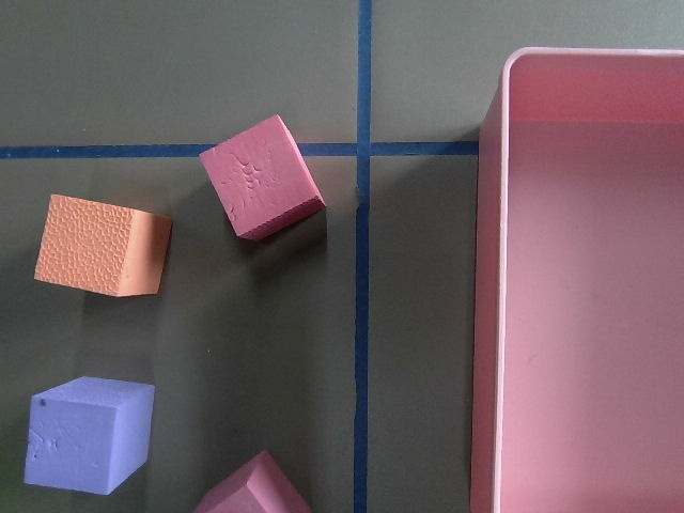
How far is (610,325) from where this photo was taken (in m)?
0.36

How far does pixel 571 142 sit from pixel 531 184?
0.140 ft

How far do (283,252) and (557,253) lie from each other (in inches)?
8.11

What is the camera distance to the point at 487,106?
376mm

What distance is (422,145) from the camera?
14.89 inches

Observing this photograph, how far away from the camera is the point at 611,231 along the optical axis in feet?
1.20

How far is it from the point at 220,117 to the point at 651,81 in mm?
298

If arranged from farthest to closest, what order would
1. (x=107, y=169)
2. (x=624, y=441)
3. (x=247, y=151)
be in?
1. (x=107, y=169)
2. (x=624, y=441)
3. (x=247, y=151)

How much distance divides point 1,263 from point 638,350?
19.62 inches

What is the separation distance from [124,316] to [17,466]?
150 mm

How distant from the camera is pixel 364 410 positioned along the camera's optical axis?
377mm

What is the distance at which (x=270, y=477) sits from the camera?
14.11 inches

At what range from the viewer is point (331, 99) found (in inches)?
15.09

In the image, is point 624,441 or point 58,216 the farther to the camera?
point 624,441

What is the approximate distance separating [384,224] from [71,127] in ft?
0.86

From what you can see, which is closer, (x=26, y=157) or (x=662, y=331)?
(x=662, y=331)

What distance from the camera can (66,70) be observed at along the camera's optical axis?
398 millimetres

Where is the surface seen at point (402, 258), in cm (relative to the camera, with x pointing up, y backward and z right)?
(-0.2, -37.7, 4.5)

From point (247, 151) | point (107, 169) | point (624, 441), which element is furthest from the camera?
point (107, 169)

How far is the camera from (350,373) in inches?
14.88

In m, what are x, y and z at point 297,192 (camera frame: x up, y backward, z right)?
(0.041, -0.326, -0.030)

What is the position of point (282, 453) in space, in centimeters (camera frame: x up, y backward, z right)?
(-15.3, -38.0, -4.7)
